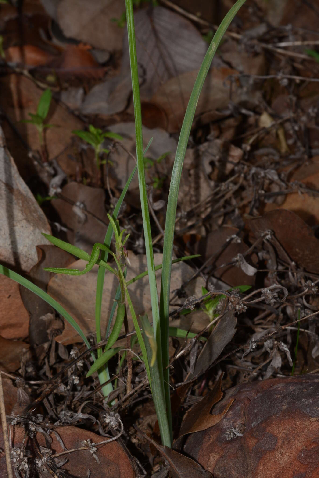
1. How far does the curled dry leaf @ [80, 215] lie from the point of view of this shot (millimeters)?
Around 309 millimeters.
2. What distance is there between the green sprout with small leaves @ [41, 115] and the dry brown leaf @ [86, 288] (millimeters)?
Around 130 millimeters.
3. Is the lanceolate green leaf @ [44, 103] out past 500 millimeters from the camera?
No.
